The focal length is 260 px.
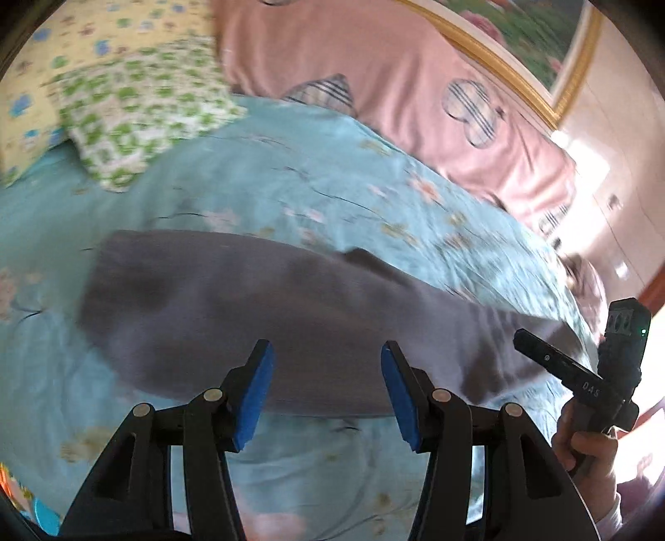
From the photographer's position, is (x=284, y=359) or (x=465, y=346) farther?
(x=465, y=346)

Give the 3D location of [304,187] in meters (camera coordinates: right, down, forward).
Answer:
(-0.034, -0.138, 0.366)

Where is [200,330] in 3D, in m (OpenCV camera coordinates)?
(-0.092, 0.036, 0.167)

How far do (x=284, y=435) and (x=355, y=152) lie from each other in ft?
1.708

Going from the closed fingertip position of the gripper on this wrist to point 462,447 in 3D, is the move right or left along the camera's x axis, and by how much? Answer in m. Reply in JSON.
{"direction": "right", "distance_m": 0.037}

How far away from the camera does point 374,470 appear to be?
15.8cm

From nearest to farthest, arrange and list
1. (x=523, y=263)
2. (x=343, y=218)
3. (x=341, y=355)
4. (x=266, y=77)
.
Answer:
(x=341, y=355)
(x=343, y=218)
(x=266, y=77)
(x=523, y=263)

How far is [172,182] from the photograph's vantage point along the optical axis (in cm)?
27.8

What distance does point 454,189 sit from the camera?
598 mm

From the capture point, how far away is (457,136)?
534 mm

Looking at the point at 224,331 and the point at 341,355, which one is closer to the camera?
the point at 224,331

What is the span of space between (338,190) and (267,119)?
25.7 centimetres

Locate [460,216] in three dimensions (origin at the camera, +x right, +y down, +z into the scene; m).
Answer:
(0.302, -0.143, 0.516)

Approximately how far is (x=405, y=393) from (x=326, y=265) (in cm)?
17.8

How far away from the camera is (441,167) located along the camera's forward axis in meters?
0.598

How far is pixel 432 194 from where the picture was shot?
530 mm

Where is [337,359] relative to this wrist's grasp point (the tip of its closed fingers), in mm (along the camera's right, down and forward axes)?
(8, 27, 61)

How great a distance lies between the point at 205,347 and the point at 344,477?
14.1 cm

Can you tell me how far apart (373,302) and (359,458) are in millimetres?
145

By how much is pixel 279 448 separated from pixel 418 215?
1.438ft

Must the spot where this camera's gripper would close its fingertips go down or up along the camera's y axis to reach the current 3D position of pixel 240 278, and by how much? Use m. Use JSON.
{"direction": "up", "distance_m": 0.036}

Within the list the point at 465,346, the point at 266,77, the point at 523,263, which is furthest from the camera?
the point at 523,263

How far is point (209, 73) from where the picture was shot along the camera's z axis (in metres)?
0.331

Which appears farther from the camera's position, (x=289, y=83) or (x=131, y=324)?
(x=289, y=83)

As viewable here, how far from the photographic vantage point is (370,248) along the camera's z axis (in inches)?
12.92

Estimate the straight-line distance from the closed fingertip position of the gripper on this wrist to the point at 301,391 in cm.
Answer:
6.2

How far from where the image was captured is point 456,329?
0.903ft
